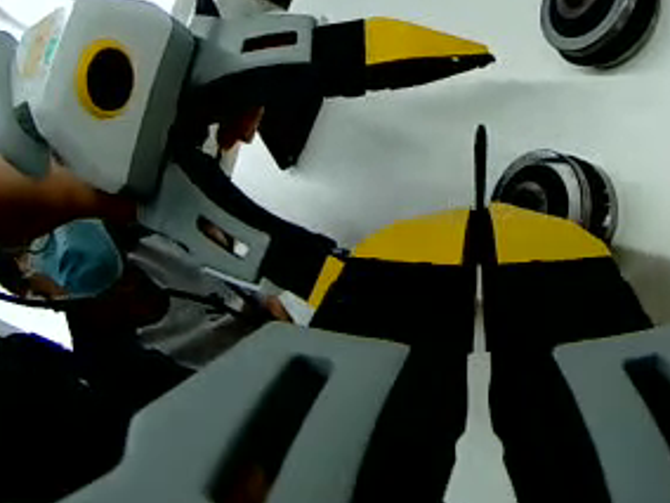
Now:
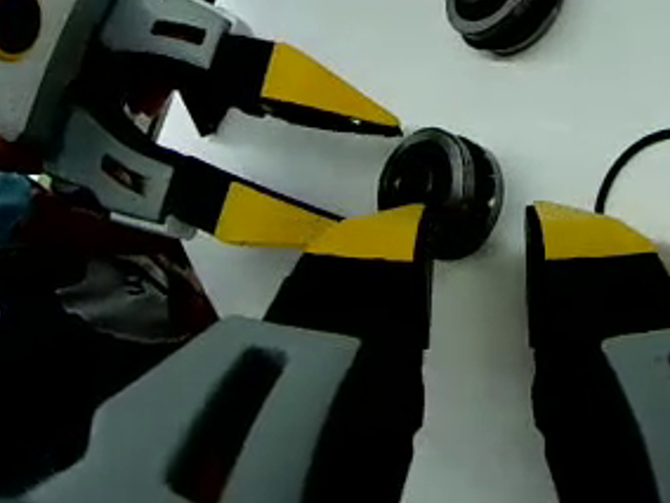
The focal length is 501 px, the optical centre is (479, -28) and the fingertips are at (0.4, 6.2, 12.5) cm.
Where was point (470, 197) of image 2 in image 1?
[588, 217]
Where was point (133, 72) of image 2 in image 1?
[223, 102]
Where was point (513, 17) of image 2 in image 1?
[614, 31]
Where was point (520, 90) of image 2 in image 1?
[628, 105]
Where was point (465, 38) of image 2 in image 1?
[565, 55]
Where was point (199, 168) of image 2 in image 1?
[297, 235]
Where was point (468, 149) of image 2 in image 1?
[580, 169]
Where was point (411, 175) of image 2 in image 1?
[524, 199]
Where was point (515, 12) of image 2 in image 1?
[616, 26]
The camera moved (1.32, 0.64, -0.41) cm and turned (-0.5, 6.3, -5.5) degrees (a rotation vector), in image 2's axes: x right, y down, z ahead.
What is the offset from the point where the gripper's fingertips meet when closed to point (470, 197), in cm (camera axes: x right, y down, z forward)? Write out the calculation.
Match in image 1: (588, 217)
Lens distortion: too large to triangulate
Depth by eye ≈ 13.7 cm
Right of the camera ≈ -0.2 cm
Down from the camera ≈ 6.6 cm
Offset = (right, down, depth) - fingertips = (-0.2, 6.6, 13.7) - (0.4, 6.2, 12.5) = (-0.6, 0.4, 1.2) cm
Between the fingers? maybe
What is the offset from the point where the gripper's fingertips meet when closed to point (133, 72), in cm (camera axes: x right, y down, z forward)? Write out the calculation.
Match in image 1: (223, 102)
Lens distortion: too large to triangulate
Depth by eye ≈ 15.8 cm
Right of the camera ≈ -13.4 cm
Down from the camera ≈ 3.9 cm
Offset = (right, down, depth) - fingertips = (-13.4, 3.9, 15.8) - (0.4, 6.2, 12.5) = (-13.8, -2.3, 3.3) cm
Between the fingers? no
